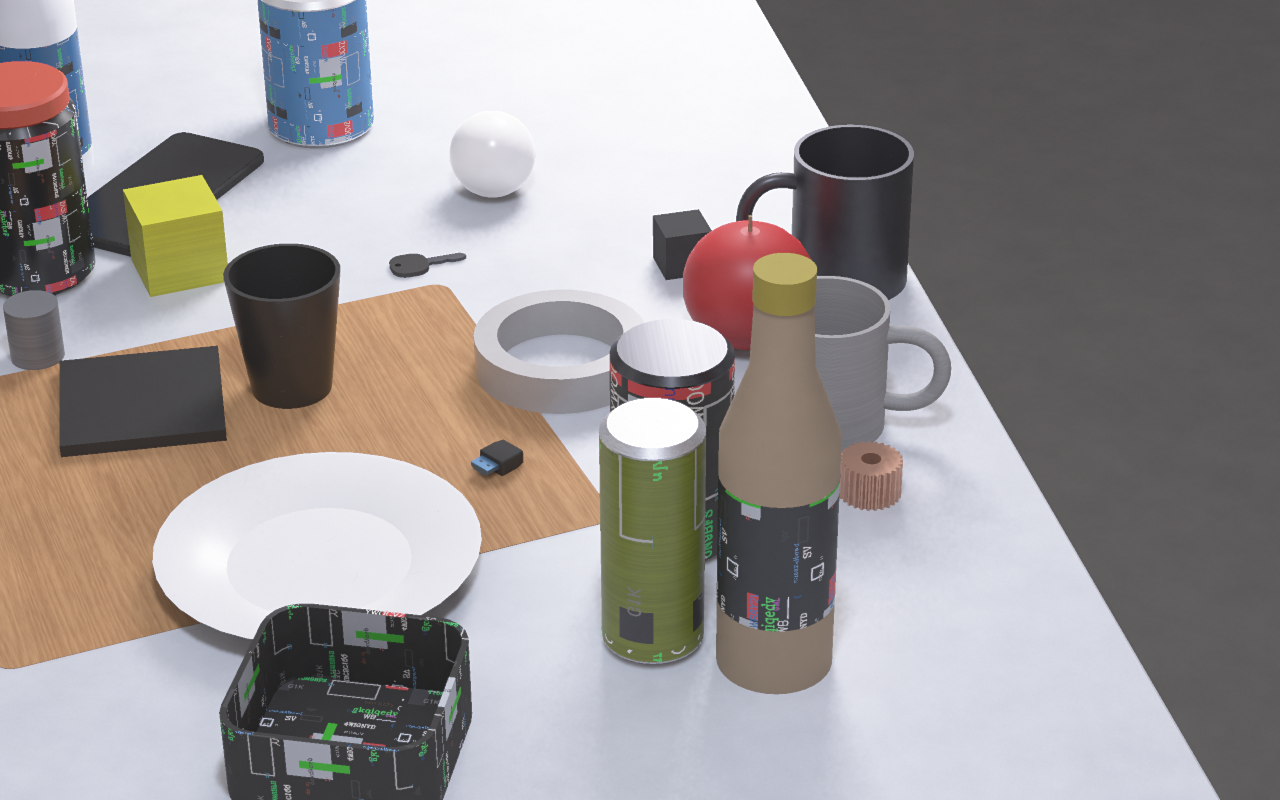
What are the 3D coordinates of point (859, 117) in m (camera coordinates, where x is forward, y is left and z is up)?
(3.374, -0.274, 0.353)

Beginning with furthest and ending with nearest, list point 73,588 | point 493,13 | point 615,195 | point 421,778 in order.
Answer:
1. point 493,13
2. point 615,195
3. point 73,588
4. point 421,778

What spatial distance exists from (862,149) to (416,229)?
0.299m

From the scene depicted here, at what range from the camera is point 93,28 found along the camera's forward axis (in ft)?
6.699

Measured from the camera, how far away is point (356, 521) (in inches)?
58.60

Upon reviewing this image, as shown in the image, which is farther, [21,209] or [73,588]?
[21,209]

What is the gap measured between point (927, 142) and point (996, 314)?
414 mm

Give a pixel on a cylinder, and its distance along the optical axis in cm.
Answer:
(34, 330), 161.6 cm

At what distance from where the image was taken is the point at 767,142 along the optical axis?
1.879 meters

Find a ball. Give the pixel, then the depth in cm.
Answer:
[492,154], 177.5 cm

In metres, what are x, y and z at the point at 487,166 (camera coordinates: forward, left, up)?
(1.777, 0.100, 0.154)

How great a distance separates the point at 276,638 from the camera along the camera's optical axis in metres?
1.353

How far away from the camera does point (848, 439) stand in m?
1.547

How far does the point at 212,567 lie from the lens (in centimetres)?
144.7

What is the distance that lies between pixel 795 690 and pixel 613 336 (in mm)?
346

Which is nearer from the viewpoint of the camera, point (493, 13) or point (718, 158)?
point (718, 158)

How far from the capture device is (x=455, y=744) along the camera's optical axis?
1317 millimetres

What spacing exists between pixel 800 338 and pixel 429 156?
64.6cm

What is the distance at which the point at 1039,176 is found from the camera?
10.629 feet
